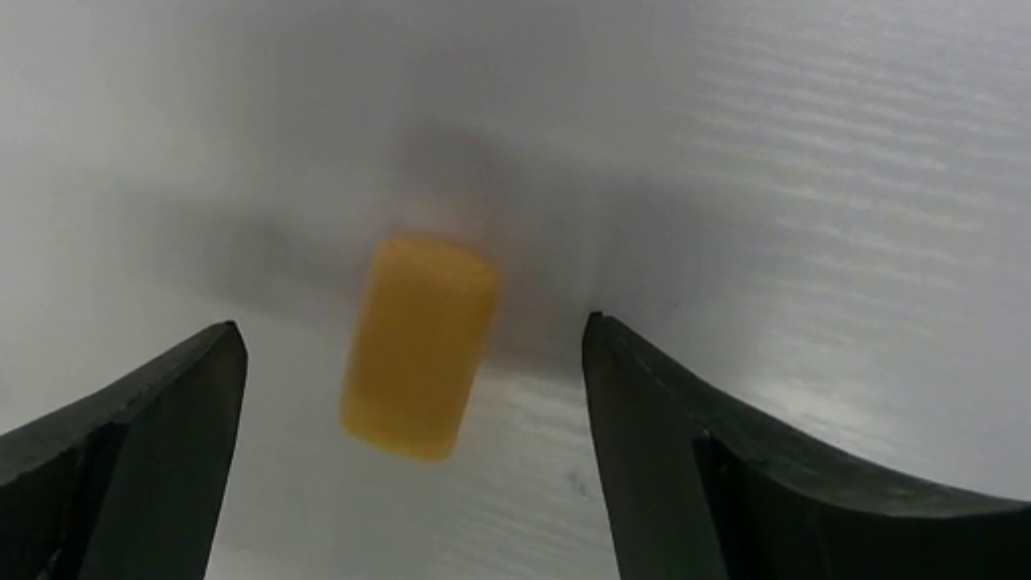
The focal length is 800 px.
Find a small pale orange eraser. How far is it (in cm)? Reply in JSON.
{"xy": [433, 288], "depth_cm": 14.8}
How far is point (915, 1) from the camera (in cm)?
12.3
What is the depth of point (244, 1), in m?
0.147
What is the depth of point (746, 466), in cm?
7.9
